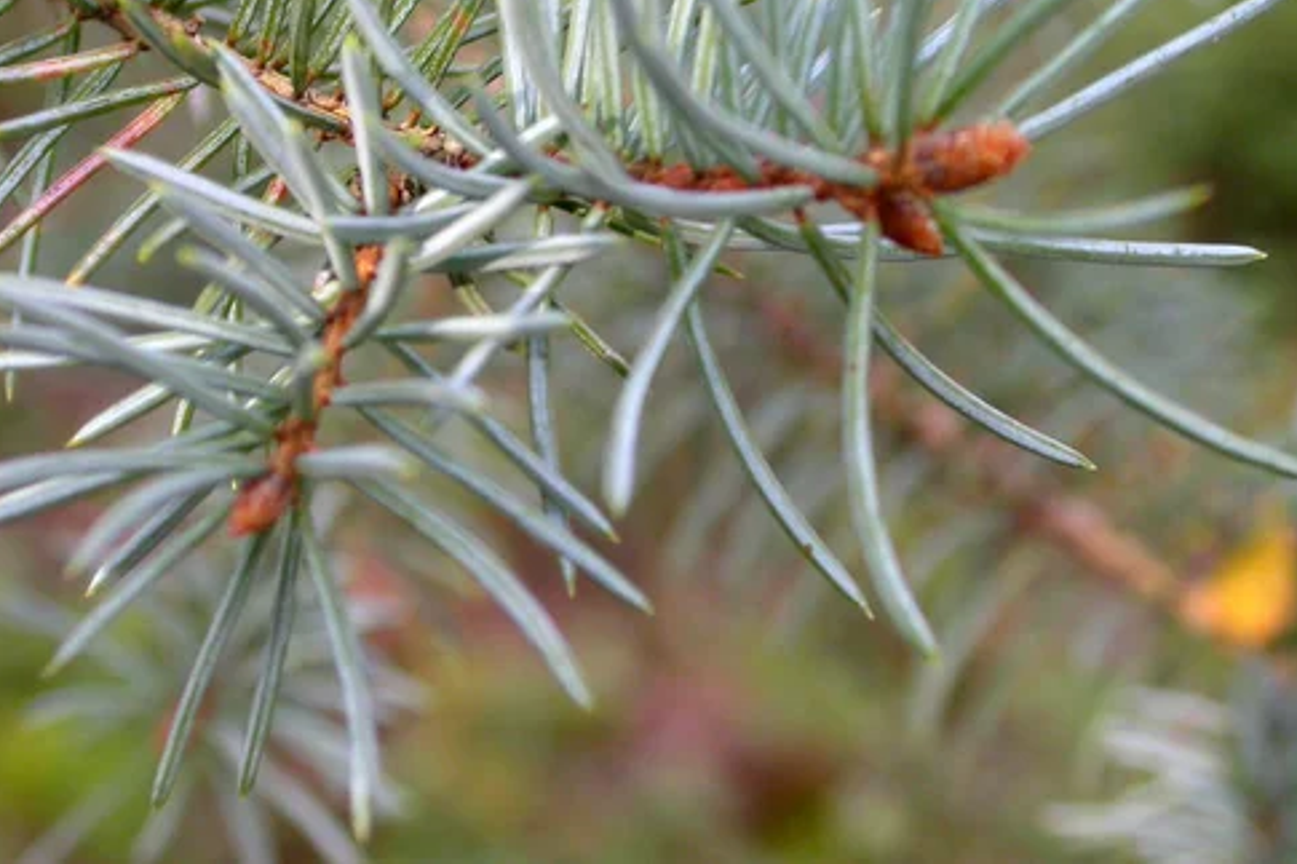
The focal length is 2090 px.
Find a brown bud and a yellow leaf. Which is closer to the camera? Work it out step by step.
Brown bud: pixel (964, 156), depth ≈ 8.4 cm
Yellow leaf: pixel (1250, 587), depth ≈ 17.4 cm
Depths: 8.4 < 17.4
Closer to the camera: brown bud
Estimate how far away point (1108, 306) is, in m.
0.192
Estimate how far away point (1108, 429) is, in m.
0.189
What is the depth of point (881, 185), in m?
0.086
